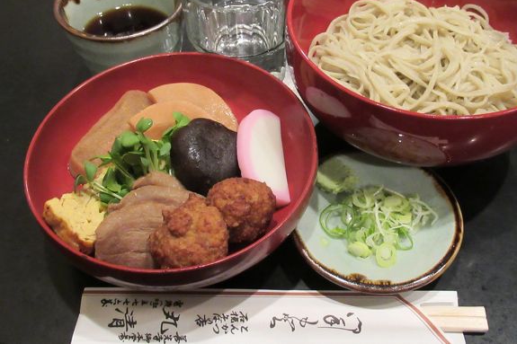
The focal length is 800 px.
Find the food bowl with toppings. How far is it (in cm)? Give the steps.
Location: (173, 171)
Opposite edges: (27, 198), (316, 144)
Apparent size = √((316 − 27)² + (198 − 144)²) = 294 px
Actual size ≈ 16.9 cm
Depth = focal length × actual size / apparent size = 800 × 16.9 / 294 = 46.0 cm
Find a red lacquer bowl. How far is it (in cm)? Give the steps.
Location: (146, 77)
Opposite edges: (24, 163), (316, 145)
Apparent size = √((316 − 24)² + (163 − 145)²) = 293 px
Actual size ≈ 17.8 cm
Depth = focal length × actual size / apparent size = 800 × 17.8 / 293 = 48.6 cm
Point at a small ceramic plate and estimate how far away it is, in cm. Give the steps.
Location: (406, 262)
Opposite edges: (300, 250), (460, 217)
Apparent size = √((460 − 300)² + (250 − 217)²) = 163 px
Actual size ≈ 9.3 cm
Depth = focal length × actual size / apparent size = 800 × 9.3 / 163 = 45.6 cm
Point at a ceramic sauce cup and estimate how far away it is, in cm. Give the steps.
Location: (120, 13)
Opposite edges: (57, 22), (181, 6)
Apparent size = √((181 − 57)² + (22 − 6)²) = 125 px
Actual size ≈ 8.6 cm
Depth = focal length × actual size / apparent size = 800 × 8.6 / 125 = 55.0 cm
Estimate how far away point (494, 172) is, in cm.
51.1
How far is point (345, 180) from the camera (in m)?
0.485
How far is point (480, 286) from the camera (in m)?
0.457
